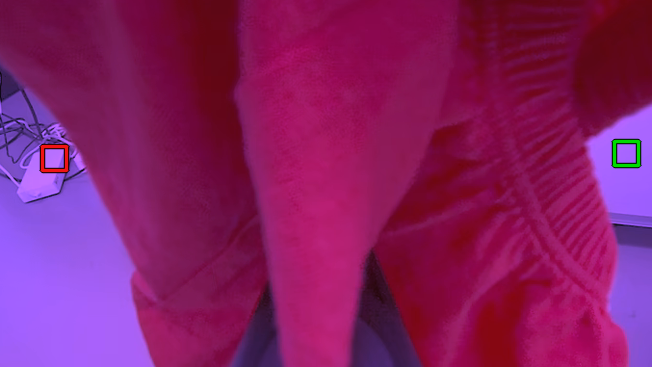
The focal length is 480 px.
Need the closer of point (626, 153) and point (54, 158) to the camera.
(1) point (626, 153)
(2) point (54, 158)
1
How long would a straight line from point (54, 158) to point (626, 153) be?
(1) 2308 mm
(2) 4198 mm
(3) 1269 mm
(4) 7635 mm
3
